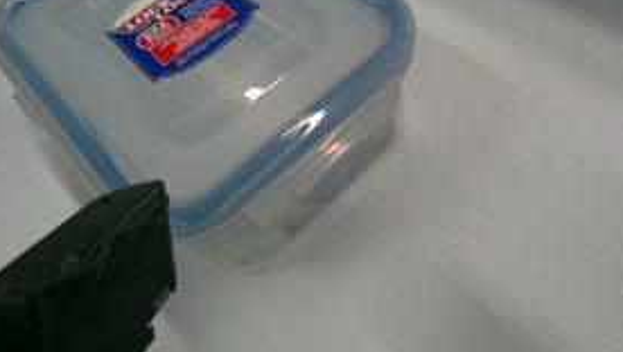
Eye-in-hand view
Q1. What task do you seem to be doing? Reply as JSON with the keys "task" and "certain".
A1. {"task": "possibly approaching or handling the clear lidded container", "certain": false}

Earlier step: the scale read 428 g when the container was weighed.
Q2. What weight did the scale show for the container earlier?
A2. The scale showed 428 g.

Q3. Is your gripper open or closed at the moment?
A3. I can't tell, because only one dark finger is clearly in view.

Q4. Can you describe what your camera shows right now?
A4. A clear plastic container with a blue-edged lid sits on a plain white surface, and its lid carries a blue, red and white label. A dark, angular gripper finger reaches in from the lower left, close to one corner of the container. The right side of the view is mostly empty surface with soft shadows.

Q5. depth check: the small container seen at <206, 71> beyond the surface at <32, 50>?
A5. no

